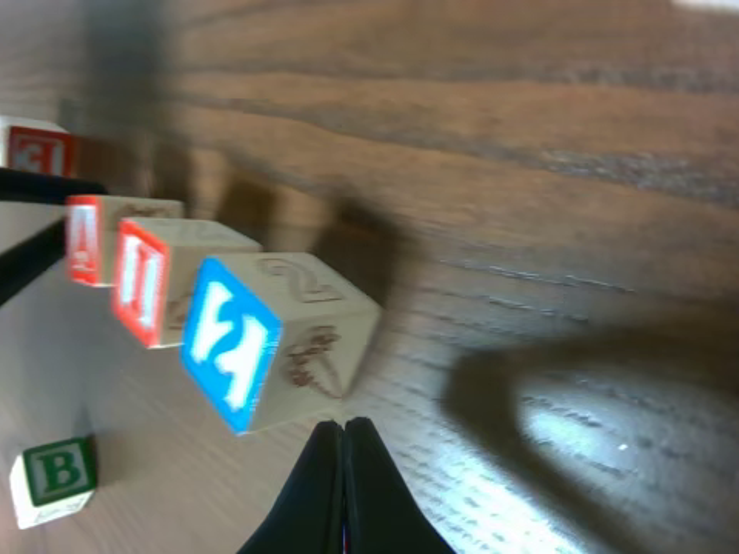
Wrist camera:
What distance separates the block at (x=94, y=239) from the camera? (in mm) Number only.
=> 155
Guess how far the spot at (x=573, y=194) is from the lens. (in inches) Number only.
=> 3.4
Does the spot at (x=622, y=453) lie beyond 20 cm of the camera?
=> nope
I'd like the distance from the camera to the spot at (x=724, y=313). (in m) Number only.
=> 0.074
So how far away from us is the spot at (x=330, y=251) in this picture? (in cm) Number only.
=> 12.6
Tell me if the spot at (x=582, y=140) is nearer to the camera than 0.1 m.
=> yep
